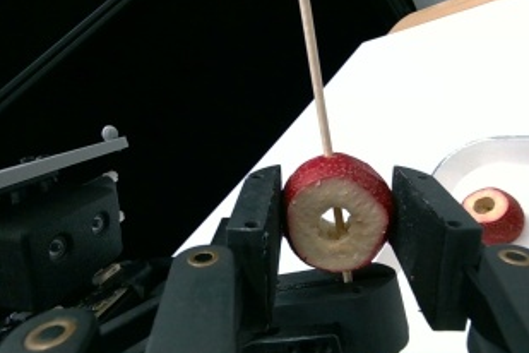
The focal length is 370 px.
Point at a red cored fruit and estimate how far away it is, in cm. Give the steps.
Location: (334, 184)
Edges: (337, 153), (337, 271)
Span in the image = 271 - 153 = 118 px
Real span ~ 2.7 cm
Distance from the camera = focal length * real span / span in the image = 370 * 2.7 / 118 = 8.5 cm
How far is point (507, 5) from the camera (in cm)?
38.1
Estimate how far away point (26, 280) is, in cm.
11.6
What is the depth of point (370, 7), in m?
1.503
